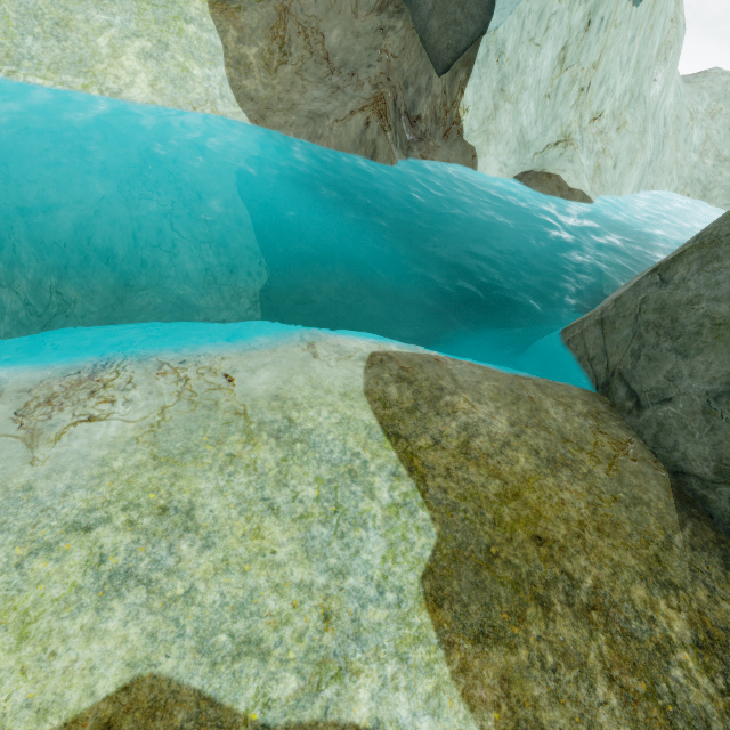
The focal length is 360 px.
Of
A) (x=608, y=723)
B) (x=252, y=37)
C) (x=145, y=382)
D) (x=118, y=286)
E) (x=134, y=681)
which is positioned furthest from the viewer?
(x=252, y=37)

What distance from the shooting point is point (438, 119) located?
56.3ft

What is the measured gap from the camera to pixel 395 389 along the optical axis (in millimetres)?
6223

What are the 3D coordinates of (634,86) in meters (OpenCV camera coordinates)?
(15.00, -15.51, 20.30)

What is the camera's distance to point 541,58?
17.3m

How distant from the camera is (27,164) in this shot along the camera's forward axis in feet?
38.3

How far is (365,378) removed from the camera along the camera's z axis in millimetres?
6281

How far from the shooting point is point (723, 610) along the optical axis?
4879 mm

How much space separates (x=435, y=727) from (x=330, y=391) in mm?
4033

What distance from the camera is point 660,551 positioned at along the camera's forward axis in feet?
17.3

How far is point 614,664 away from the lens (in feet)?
13.5

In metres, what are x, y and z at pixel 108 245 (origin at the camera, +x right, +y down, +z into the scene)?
(-8.70, -4.05, 12.41)

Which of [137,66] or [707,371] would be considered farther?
[137,66]

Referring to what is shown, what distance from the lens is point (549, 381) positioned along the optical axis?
7730 millimetres

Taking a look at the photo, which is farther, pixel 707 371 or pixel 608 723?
pixel 707 371

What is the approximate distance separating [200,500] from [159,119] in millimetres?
15004

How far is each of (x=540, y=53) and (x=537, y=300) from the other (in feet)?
38.4

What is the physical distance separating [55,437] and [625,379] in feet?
30.7

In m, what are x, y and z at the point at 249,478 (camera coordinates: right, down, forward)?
(-1.44, 1.41, 4.54)

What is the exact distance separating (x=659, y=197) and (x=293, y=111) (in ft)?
89.6

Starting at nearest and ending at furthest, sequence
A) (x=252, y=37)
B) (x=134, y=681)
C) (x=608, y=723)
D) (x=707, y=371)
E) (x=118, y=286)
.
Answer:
(x=134, y=681), (x=608, y=723), (x=707, y=371), (x=118, y=286), (x=252, y=37)

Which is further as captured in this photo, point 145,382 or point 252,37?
point 252,37

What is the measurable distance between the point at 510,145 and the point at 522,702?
21600 millimetres
